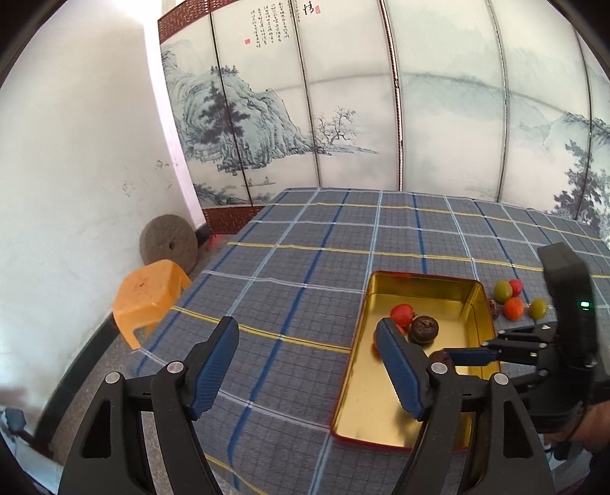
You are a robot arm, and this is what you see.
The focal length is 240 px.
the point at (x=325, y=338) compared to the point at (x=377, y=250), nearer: point at (x=325, y=338)
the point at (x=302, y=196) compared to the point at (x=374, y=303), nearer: point at (x=374, y=303)
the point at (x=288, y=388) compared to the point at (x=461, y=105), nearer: point at (x=288, y=388)
